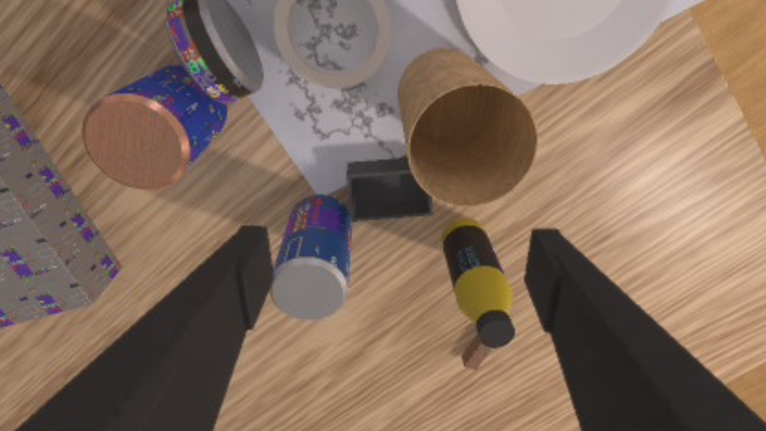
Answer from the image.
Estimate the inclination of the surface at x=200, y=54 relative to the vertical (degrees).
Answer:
87
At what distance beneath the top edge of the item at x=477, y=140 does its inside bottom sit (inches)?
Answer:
5.5
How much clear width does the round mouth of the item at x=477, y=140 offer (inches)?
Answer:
3.4
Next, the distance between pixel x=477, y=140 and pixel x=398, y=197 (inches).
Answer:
4.3
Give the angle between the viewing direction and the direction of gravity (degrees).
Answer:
29
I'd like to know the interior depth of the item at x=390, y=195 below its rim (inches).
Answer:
1.1
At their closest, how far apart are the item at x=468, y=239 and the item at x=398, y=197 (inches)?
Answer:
1.5
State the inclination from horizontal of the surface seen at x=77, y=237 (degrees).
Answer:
90
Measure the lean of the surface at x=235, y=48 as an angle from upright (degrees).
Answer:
1
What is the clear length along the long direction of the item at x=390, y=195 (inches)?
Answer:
3.0
